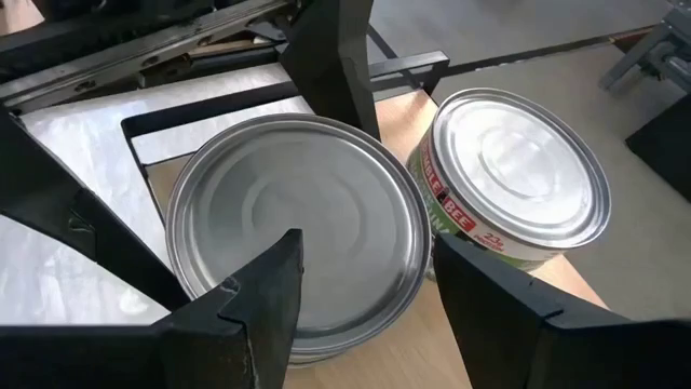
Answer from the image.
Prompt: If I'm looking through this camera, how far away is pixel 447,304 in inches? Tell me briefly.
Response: Pixel 447,304 appears at a camera distance of 3.8 inches.

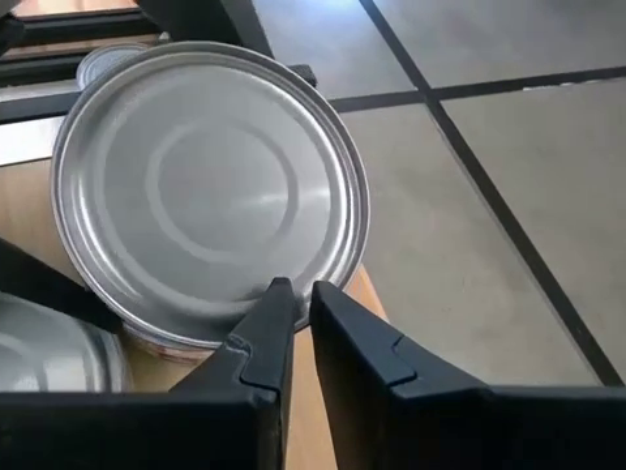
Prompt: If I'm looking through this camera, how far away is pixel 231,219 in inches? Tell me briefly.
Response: Pixel 231,219 appears at a camera distance of 4.4 inches.

